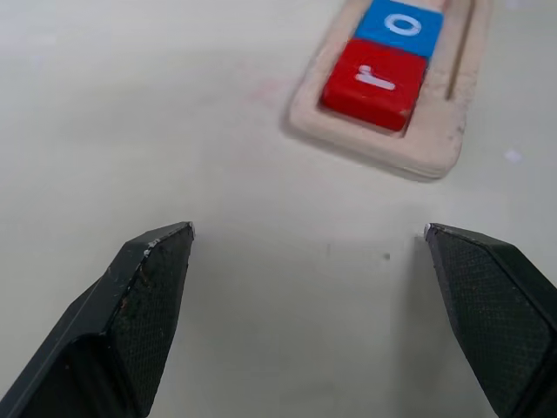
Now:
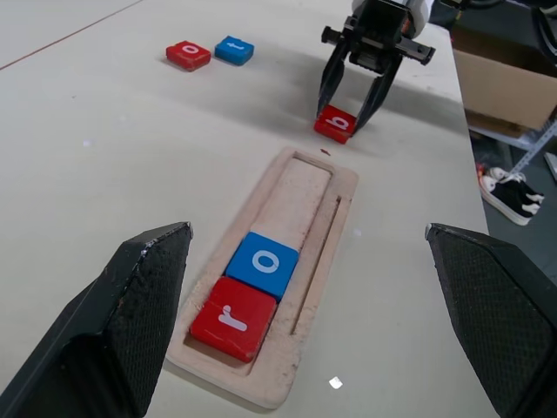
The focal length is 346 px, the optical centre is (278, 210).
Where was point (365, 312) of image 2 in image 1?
[540, 82]
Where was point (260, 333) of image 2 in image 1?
[413, 93]
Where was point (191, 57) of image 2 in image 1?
out of view
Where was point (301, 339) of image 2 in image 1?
[464, 103]
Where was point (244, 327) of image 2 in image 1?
[391, 86]
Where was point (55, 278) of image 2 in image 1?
[155, 57]
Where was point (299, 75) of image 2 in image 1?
out of view
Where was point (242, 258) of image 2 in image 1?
[372, 21]
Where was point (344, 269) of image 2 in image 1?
[502, 40]
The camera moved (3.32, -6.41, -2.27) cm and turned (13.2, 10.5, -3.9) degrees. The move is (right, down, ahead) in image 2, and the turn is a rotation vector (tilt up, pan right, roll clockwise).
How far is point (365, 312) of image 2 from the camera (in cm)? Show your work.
Same point in image 1: (540, 82)
Lens distortion: small
Without the rotation = (540, 82) rotated by (-13.2, -10.5, 3.9) degrees = (446, 189)
Disparity in y = 189 − 312 = -123 px
Pixels from centre = 189 − 210 = -21 px
Depth = (focal length × move down − pixels from centre × move ahead) / disparity = (346 × (-6.41) − (-21) × (-2.27)) / (-123) = (-2217.86 − 47.67) / (-123) = -2265.53 / (-123) = 18.4 cm
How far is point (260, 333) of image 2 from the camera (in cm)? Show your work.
Same point in image 1: (413, 93)
Lens distortion: small
Without the rotation = (413, 93) rotated by (-13.2, -10.5, 3.9) degrees = (344, 187)
Disparity in y = 187 − 333 = -146 px
Pixels from centre = 187 − 210 = -23 px
Depth = (focal length × move down − pixels from centre × move ahead) / disparity = (346 × (-6.41) − (-23) × (-2.27)) / (-146) = (-2217.86 − 52.21) / (-146) = -2270.07 / (-146) = 15.5 cm
